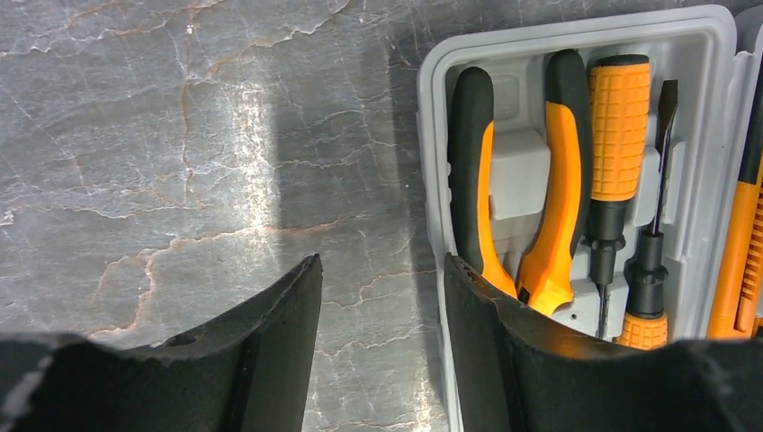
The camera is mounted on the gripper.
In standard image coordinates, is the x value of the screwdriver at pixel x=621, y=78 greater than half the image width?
yes

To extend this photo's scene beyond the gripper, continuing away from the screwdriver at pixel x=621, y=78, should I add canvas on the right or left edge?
left

